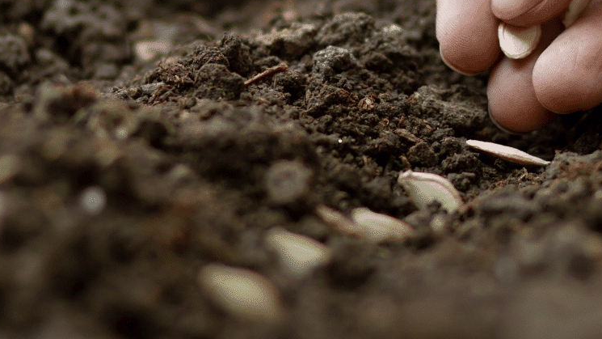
Between the white seed at [241, 293] and the pumpkin seed at [507, 153], which is nearer the lens? Reply in plain English. Weighing the pumpkin seed at [507, 153] against the white seed at [241, 293] for camera distance, the nearer is the white seed.
Looking at this picture, how long is the pumpkin seed at [507, 153]? No need to be exact. Reply in plain English. End to end, the pumpkin seed at [507, 153] spans about 2 cm.
